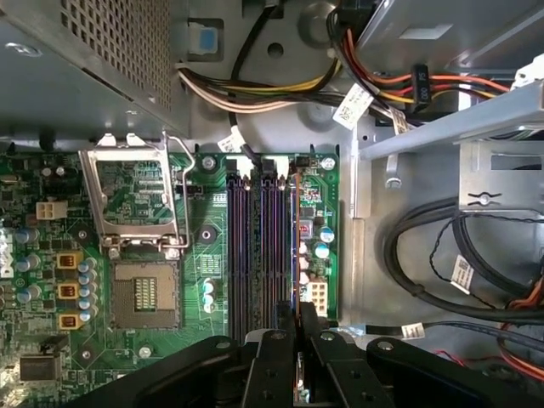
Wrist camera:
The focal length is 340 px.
depth of the point near (296,255)
Round it. Use a full sentence.
=> Relative to the camera, the point near (296,255) sits at a depth of 20 cm.
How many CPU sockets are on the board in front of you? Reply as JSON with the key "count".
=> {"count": 1}
If you measured straight from point (406,328) to the open CPU socket near (145,293) with a ruler, what would you get? Round it. Use a full sentence.
=> The straight-line distance between point (406,328) and the open CPU socket near (145,293) is 16 cm.
Depth of point (226,319) from the viewer? Round it. Use a full sentence.
=> Point (226,319) lies at roughly 21 cm from the camera.
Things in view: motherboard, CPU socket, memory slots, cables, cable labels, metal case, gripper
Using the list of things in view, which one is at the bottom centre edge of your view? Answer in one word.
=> Gripper
What's the distance to the open CPU socket near (145,293) from the camera position? Round it. Use a full sentence.
=> The depth at the open CPU socket near (145,293) is 20 cm.
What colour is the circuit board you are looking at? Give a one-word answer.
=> Green
